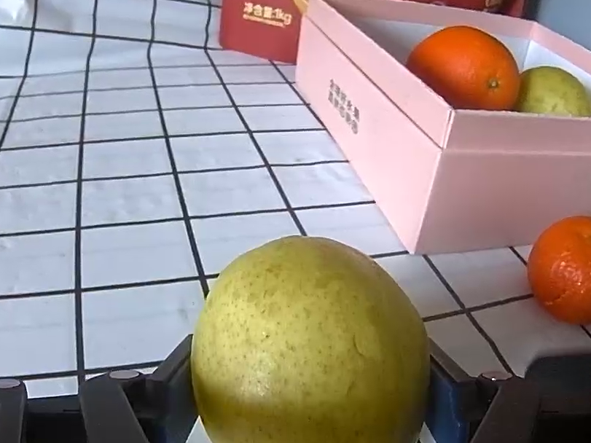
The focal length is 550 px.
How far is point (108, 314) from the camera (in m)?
0.18
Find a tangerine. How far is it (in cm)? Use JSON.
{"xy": [578, 263], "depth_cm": 18.9}
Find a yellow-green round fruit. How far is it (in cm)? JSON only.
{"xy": [310, 349], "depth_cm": 10.5}
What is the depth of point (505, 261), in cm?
23.5
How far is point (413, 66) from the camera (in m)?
0.31
